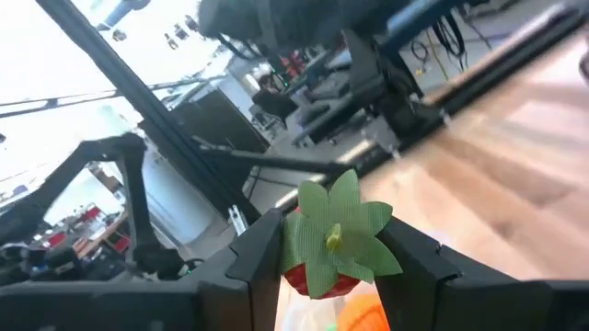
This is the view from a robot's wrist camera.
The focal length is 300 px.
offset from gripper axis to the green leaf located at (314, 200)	left by 0.5 cm, up by 1.4 cm
